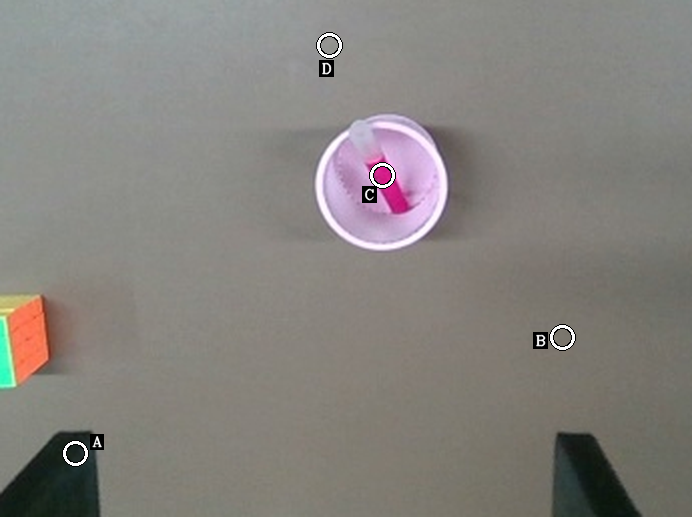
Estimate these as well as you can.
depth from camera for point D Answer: Approximately 60.3 centimetres
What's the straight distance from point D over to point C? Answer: Approximately 12.6 centimetres
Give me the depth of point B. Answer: Approximately 64.4 centimetres
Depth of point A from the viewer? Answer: Approximately 14.5 centimetres
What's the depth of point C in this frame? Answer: Approximately 55.4 centimetres
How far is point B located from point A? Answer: Approximately 54.9 centimetres
